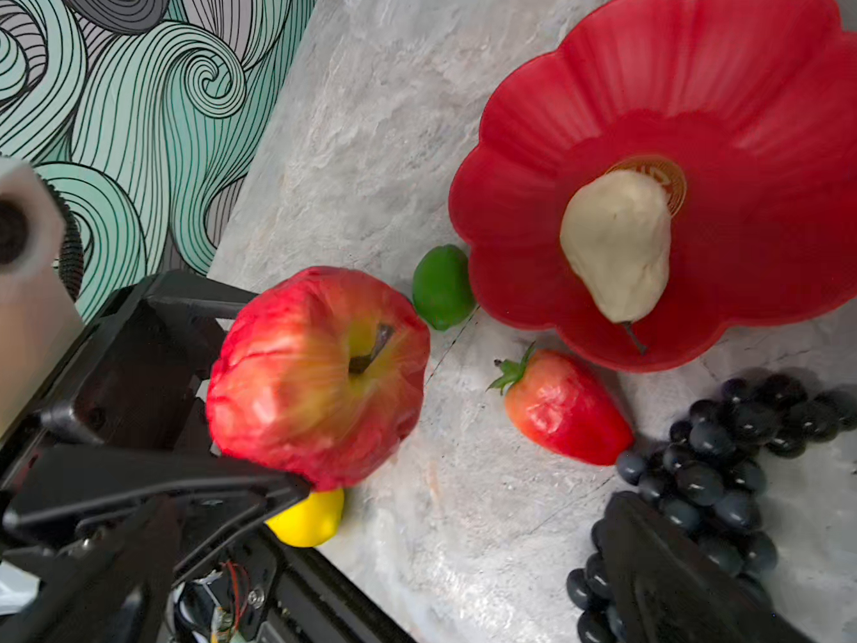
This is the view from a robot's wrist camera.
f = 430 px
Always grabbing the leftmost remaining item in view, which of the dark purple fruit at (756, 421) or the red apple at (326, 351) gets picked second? the dark purple fruit
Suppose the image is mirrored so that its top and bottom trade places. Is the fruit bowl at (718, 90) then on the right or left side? right
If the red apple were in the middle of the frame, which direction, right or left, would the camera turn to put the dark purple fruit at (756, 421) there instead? right
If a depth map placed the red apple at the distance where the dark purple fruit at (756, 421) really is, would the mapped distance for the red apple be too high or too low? too high
